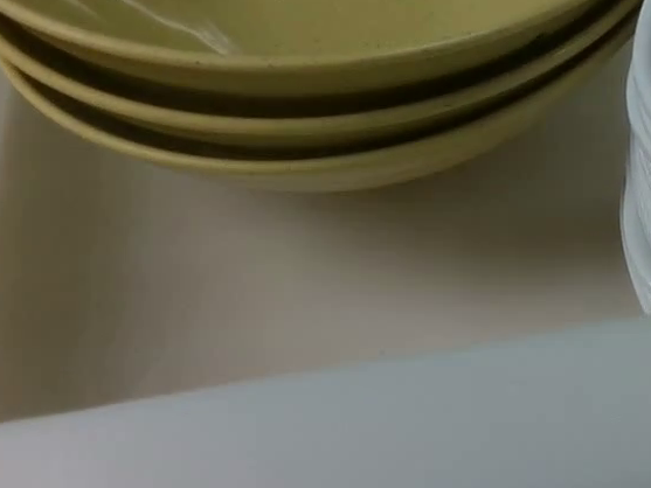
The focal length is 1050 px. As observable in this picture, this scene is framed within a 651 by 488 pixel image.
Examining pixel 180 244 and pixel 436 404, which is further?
pixel 180 244

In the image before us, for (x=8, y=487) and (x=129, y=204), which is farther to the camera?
(x=129, y=204)

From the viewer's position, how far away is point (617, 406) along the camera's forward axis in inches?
5.68

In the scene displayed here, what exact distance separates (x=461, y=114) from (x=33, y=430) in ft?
0.463

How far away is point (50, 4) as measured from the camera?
31.9 centimetres

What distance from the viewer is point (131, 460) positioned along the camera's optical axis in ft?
0.517

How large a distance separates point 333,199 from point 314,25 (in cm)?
6.0

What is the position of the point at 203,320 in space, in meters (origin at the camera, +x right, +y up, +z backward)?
(-0.038, -0.025, -0.348)

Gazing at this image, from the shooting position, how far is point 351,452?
0.492 feet

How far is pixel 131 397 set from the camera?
0.336 meters

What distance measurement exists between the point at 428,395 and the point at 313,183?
5.34 inches

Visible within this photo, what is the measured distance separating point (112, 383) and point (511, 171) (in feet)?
0.478

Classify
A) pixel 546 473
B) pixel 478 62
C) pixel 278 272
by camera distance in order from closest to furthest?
pixel 546 473 → pixel 478 62 → pixel 278 272

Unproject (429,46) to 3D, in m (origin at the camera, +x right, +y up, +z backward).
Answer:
(0.024, 0.045, -0.240)

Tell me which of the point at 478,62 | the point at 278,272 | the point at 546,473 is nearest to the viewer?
the point at 546,473

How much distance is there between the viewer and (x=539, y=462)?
14.2 centimetres

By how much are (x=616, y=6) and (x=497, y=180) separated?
0.102 metres

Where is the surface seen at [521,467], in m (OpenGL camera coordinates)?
(0.027, -0.031, -0.142)

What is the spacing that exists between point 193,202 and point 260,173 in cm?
11.2

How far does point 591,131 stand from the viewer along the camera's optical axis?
357 mm

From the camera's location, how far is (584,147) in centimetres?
35.3

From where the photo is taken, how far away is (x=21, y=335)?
361 mm
